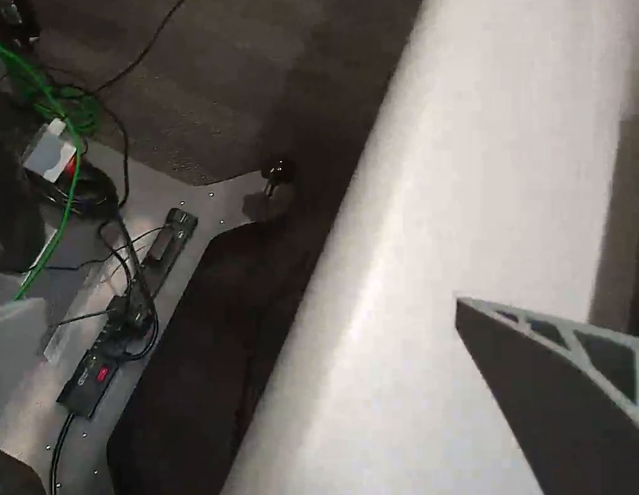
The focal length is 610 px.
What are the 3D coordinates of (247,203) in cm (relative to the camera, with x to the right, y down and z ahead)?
(-13.5, -7.8, 116.1)

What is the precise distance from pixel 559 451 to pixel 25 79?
3.612 feet

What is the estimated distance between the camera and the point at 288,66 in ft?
4.42

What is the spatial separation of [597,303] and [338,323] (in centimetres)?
11.9

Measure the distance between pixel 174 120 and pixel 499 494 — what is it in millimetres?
1114

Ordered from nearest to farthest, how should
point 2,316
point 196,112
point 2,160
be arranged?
point 2,316
point 2,160
point 196,112

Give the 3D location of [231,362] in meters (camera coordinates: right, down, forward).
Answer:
(-0.150, 0.204, 1.070)

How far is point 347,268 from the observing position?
10.13 inches

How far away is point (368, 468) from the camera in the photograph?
9.01 inches

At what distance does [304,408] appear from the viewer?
232mm

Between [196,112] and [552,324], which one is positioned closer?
[552,324]

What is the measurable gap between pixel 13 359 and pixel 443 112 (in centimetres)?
24.6

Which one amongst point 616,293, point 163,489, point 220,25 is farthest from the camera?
point 220,25

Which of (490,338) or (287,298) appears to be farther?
(287,298)

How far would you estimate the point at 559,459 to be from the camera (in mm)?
87

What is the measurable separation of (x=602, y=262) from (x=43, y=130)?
0.93m

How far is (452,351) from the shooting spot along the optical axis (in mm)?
253

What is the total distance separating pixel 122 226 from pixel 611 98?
0.86m

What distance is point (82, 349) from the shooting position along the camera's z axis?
968 millimetres

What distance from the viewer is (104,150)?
111.9 cm

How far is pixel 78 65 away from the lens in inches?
48.37

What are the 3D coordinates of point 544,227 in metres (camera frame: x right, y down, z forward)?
(0.104, -0.008, 0.285)

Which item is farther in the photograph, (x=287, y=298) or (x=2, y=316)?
(x=287, y=298)
